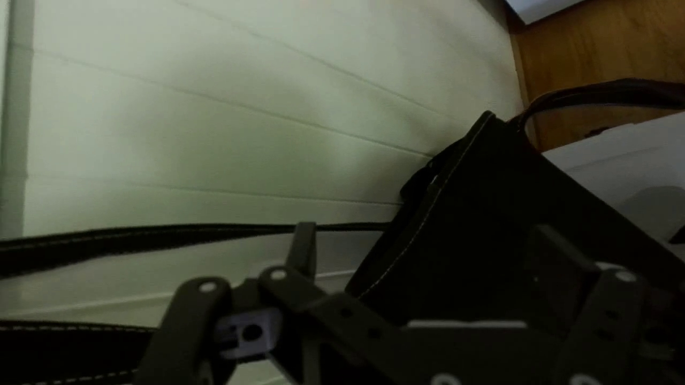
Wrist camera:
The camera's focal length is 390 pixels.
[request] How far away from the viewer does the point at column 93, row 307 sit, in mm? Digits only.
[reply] 255
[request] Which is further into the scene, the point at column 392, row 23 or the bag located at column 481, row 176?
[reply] point at column 392, row 23
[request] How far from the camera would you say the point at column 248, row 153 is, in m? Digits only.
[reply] 0.371
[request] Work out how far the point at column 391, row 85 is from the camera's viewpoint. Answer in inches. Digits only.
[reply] 23.3
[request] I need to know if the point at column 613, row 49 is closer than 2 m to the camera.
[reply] Yes
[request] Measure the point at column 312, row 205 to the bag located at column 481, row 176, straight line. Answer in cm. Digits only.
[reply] 17.4
